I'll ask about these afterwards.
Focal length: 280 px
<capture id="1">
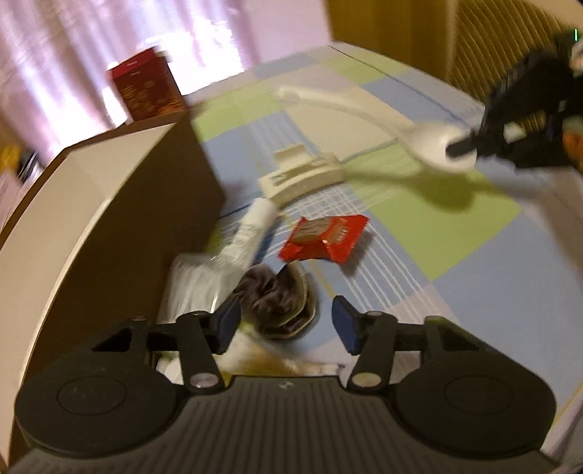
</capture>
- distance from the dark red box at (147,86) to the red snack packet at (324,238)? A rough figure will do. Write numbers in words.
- Forty-one centimetres
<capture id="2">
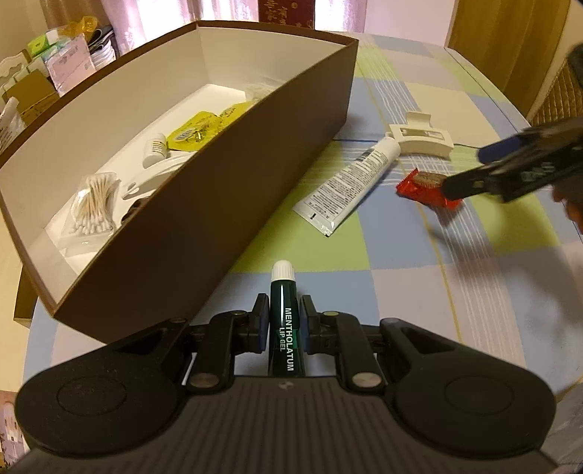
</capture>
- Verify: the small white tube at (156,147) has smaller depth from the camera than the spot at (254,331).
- No
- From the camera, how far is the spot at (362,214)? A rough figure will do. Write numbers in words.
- Twenty-six centimetres
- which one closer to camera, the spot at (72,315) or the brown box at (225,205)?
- The spot at (72,315)
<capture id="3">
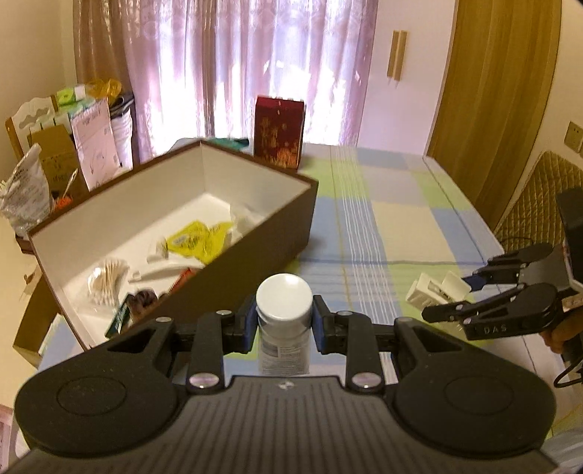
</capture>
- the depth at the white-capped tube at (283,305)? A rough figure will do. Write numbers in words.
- Twelve centimetres
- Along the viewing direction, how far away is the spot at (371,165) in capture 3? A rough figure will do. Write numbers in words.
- Sixty-nine centimetres
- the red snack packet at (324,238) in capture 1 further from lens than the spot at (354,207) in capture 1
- No
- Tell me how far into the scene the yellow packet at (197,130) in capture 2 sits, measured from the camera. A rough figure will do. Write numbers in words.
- Thirty centimetres
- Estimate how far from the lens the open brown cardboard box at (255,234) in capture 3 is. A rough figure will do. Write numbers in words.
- Twenty-nine centimetres
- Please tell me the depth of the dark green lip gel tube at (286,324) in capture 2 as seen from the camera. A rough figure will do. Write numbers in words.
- Thirteen centimetres
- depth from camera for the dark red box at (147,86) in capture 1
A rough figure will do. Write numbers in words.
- Thirty-seven centimetres
